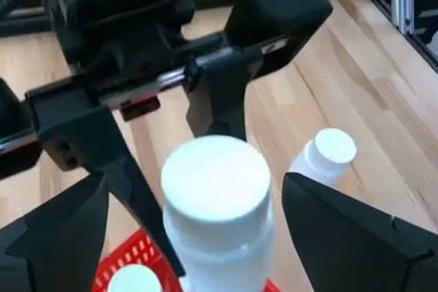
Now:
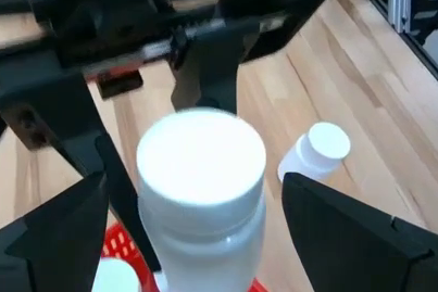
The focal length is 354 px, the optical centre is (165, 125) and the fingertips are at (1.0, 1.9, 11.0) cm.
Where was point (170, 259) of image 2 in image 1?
[194, 266]
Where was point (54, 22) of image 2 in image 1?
[82, 63]
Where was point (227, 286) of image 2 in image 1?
[243, 287]
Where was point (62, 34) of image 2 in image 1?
[89, 70]
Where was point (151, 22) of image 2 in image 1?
[166, 57]
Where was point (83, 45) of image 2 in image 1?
[107, 79]
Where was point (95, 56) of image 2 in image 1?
[117, 87]
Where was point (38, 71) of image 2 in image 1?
[71, 106]
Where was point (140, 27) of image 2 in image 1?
[157, 62]
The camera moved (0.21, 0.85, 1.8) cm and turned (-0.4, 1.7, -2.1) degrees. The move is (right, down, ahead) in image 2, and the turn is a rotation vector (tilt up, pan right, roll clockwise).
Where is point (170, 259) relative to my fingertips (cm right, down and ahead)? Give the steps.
Same point in image 1: (194, 266)
Lens distortion: small
Without the rotation = (194, 266) rotated by (0.4, -1.7, 2.1) degrees = (178, 264)
Disparity in x = 178 − 170 = 8 px, too small to triangulate
Estimated depth ≈ 10.6 cm
Right of the camera = (x − centre x) × depth / focal length = (170 − 165) × 10.6 / 354 = 0.1 cm
Down from the camera = (y − centre y) × depth / focal length = (259 − 125) × 10.6 / 354 = 4.0 cm
From the fingertips = (right, down, depth) − fingertips = (0.1, 4.0, 10.6) − (1.0, 1.9, 11.0) = (-0.9, 2.1, -0.4) cm
Between the fingers? no
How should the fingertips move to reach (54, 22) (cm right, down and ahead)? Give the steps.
Same point in image 1: (82, 63)
Lens distortion: small
Without the rotation = (82, 63) rotated by (0.4, -1.7, 2.1) degrees = (73, 57)
Disparity in y = 57 − 22 = 35 px
Pixels from centre = 57 − 125 = -68 px
Depth = (focal length × move down − pixels from centre × move ahead) / disparity = (354 × 0.85 − (-68) × 1.8) / 35 = (300.9 − (-122.4)) / 35 = 423.3 / 35 = 12.1 cm
Right of the camera = (x − centre x) × depth / focal length = (54 − 165) × 12.1 / 354 = -3.8 cm
Down from the camera = (y − centre y) × depth / focal length = (22 − 125) × 12.1 / 354 = -3.5 cm
From the fingertips = (right, down, depth) − fingertips = (-3.8, -3.5, 12.1) − (1.0, 1.9, 11.0) = (-4.8, -5.4, 1.1) cm
Between the fingers? no
